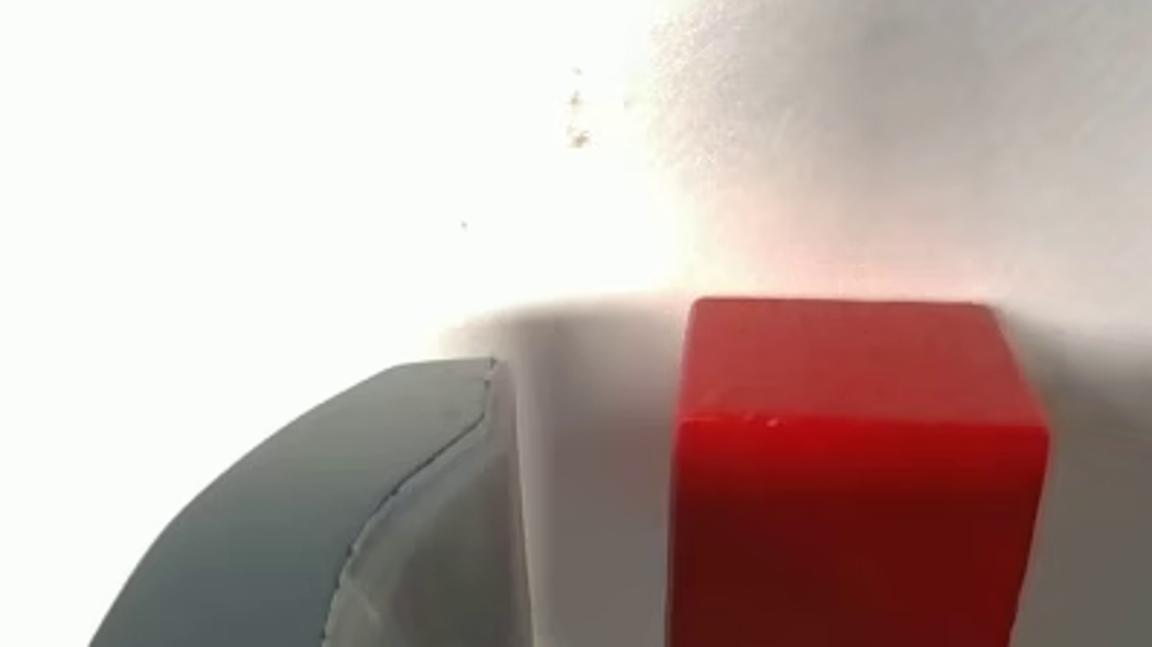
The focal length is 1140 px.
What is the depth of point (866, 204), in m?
0.149
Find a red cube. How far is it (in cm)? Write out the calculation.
Pixel: (860, 442)
Opposite edges: (674, 496), (1034, 515)
Size in pixels = √((1034 - 674)² + (515 - 496)²) = 361 px
Real size ≈ 3.7 cm
Depth = focal length × real size / size in pixels = 1140 × 3.7 / 361 = 11.7 cm
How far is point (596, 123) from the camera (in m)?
0.151
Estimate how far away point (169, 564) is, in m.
0.095
